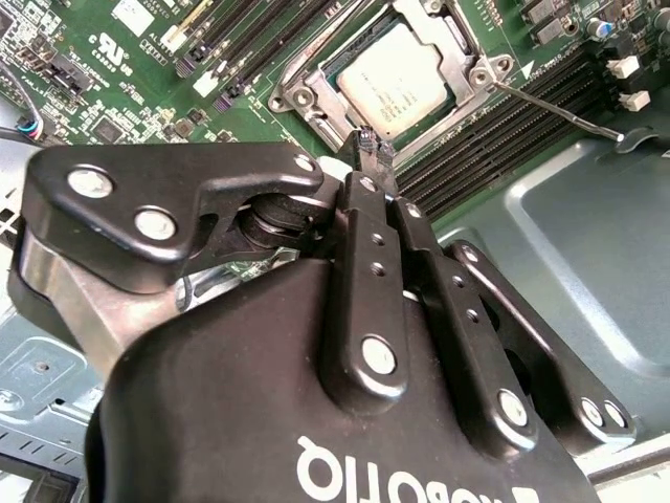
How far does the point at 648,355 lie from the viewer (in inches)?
5.66

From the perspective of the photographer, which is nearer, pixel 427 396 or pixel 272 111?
pixel 427 396

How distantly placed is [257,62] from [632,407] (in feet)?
0.641

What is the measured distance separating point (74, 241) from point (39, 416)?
0.189m

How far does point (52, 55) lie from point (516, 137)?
0.223 meters

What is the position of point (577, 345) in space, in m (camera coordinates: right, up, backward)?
(0.094, -0.037, -0.158)

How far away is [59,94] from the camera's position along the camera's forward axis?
0.189 meters

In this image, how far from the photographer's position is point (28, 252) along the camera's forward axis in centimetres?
7.6

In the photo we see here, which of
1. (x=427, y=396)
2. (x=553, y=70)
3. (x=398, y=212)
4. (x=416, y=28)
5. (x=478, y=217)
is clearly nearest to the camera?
(x=427, y=396)

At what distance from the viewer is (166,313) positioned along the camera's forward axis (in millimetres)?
75

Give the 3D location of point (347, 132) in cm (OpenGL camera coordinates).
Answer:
(0.7, 5.7, -20.2)

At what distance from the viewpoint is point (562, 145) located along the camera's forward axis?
8.74 inches

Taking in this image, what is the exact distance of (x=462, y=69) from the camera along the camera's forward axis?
0.627 ft

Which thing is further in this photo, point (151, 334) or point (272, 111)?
point (272, 111)

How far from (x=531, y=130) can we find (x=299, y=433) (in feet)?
0.676

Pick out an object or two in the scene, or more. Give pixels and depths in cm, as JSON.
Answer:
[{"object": "cover", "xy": [303, 93], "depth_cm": 19.0}]

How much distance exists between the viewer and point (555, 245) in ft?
0.648

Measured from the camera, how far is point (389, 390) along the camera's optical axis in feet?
0.216
